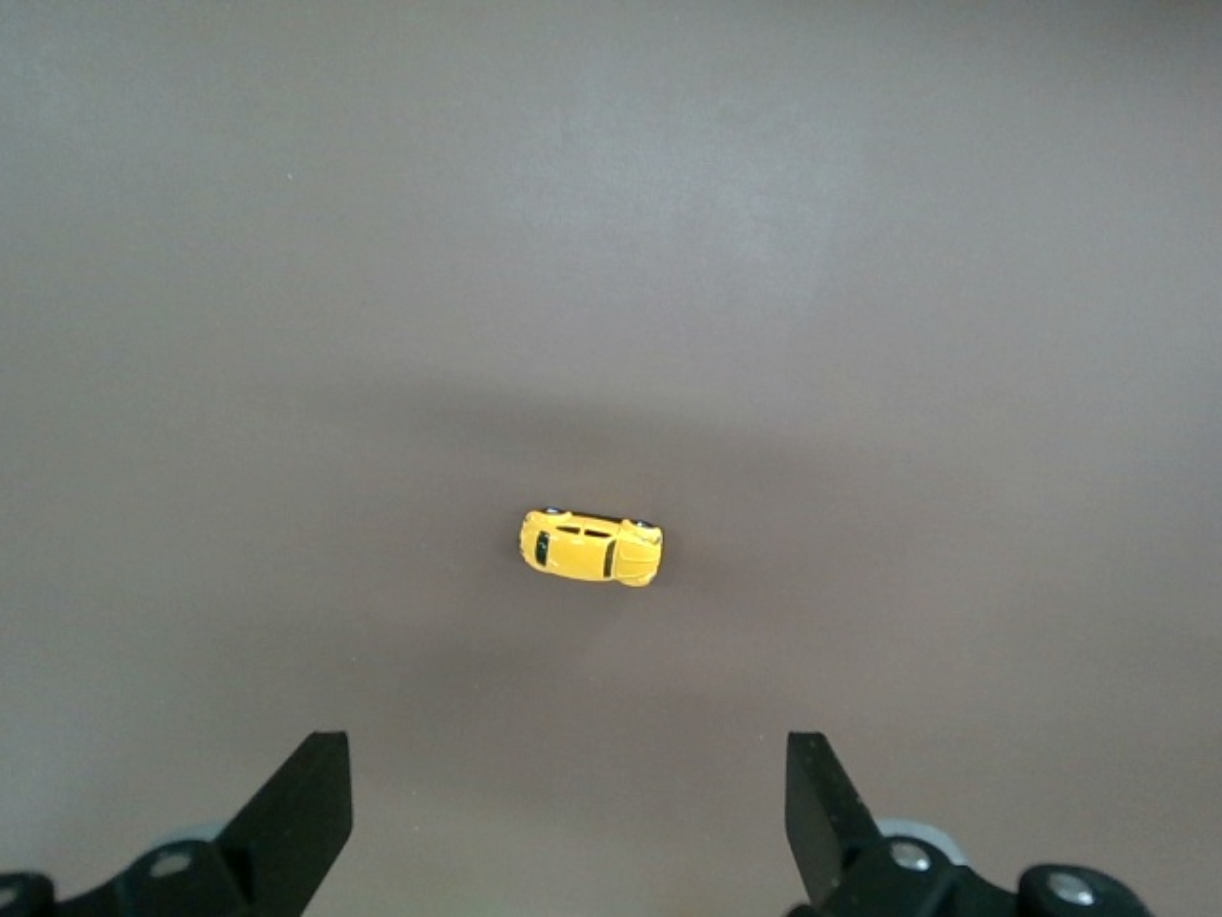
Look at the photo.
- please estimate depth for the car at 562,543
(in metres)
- Around 0.535 m.
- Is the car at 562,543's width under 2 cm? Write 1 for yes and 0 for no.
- 0
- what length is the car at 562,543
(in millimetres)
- 106 mm or so.
